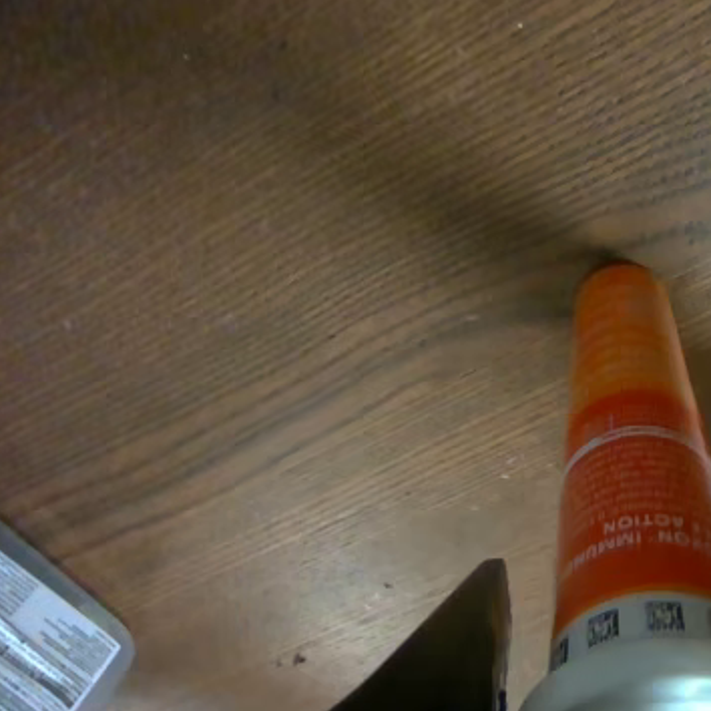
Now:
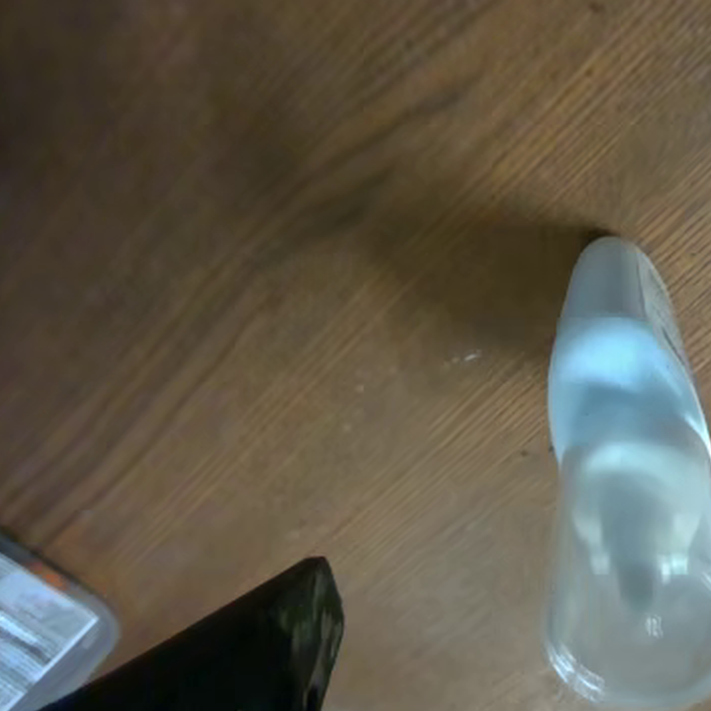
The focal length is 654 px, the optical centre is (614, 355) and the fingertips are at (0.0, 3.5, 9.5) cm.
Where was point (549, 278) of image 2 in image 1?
out of view
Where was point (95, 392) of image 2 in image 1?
[194, 416]
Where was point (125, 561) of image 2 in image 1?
[163, 586]
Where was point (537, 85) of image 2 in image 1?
out of view
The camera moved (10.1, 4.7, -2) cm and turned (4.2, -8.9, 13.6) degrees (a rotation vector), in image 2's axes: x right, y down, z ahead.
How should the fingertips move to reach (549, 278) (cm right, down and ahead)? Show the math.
Match in image 1: out of view, so can't triangulate
Depth by eye: about 21.9 cm
Right of the camera = (x - centre x) * depth / focal length = (549 - 614) * 21.9 / 654 = -2.2 cm
Down from the camera = (y - centre y) * depth / focal length = (278 - 355) * 21.9 / 654 = -2.6 cm
Offset = (right, down, depth) - fingertips = (-2.2, -2.6, 21.9) - (0.0, 3.5, 9.5) = (-2.2, -6.1, 12.4) cm
Between the fingers? no
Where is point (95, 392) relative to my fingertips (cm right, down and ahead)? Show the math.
Match in image 1: (194, 416)
Lens distortion: small
Without the rotation = (194, 416) rotated by (-4.2, 8.9, -13.6) degrees = (349, 537)
Shift in x = 349 - 95 = 254 px
Pixels from centre = 349 - 614 = -265 px
Depth = (focal length * move right - pixels from centre * move ahead) / shift = (654 * 10.1 - (-265) * (-2)) / 254 = (6605.4 - 530) / 254 = 6075.4 / 254 = 23.9 cm
Right of the camera: about -19.2 cm
Down from the camera: about 1.4 cm
Offset = (right, down, depth) - fingertips = (-19.2, 1.4, 23.9) - (0.0, 3.5, 9.5) = (-19.2, -2.1, 14.4) cm
Between the fingers? no
